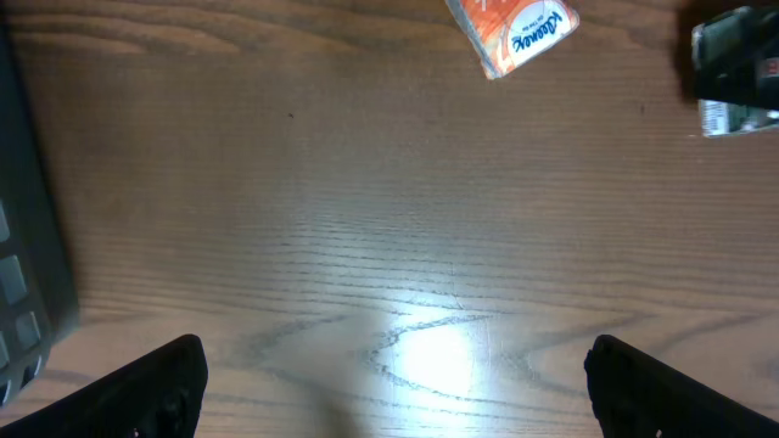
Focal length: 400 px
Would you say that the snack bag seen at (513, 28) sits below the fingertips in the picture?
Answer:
no
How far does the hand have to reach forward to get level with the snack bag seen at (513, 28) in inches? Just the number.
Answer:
6.5
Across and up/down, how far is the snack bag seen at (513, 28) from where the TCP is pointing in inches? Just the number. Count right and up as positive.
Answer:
[2.6, 2.8]
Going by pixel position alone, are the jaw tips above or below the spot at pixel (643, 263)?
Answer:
below
